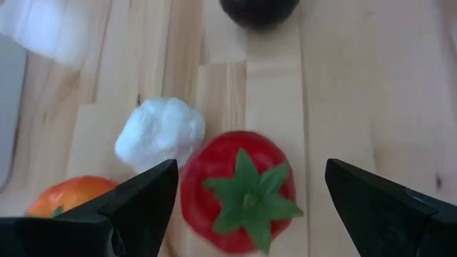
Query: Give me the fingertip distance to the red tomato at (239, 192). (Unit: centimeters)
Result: It measures 1.1 cm.
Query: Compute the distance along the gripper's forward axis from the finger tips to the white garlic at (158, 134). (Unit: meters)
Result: 0.041 m from the fingertips.
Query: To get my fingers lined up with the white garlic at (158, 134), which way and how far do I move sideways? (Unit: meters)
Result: Looks like 0.056 m left.
